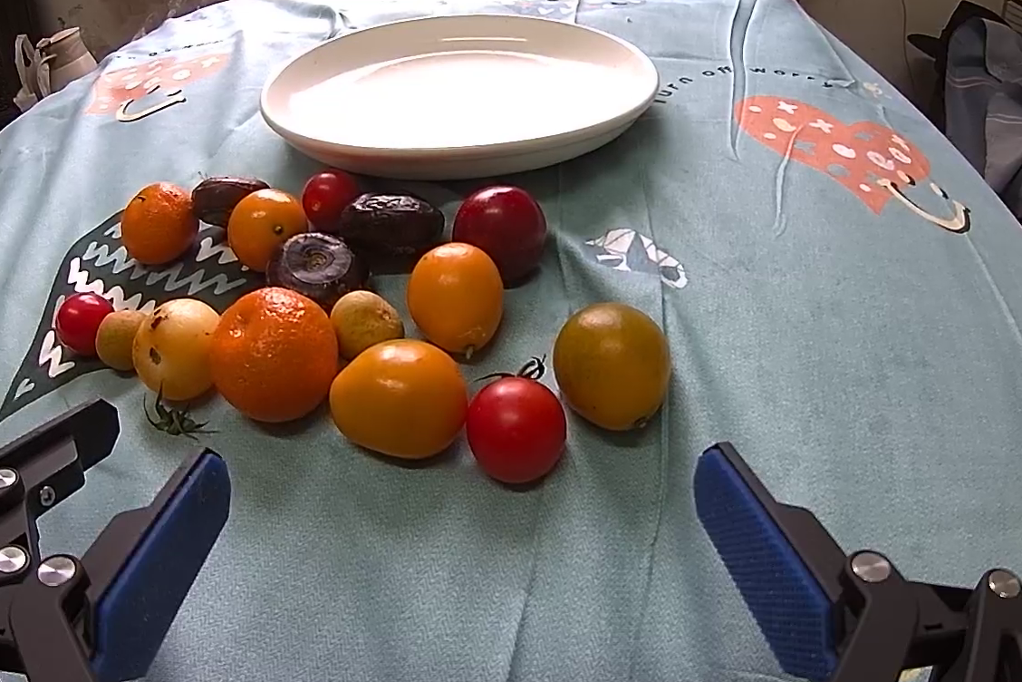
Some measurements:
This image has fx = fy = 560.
Let me know whether the yellow-green fruit at pixel (611, 352) exceeds 1.6 centimeters in width. -> yes
Let me check the distance from the orange fruit at pixel (274, 344) to the red tomato at pixel (515, 418). -> 7.8 centimeters
Set the gripper width for the red tomato at pixel (515, 418): how wide is it? -> 2.9 centimeters
How far is the red tomato at pixel (515, 418) from where the picture was taken? -> 15.5 centimeters
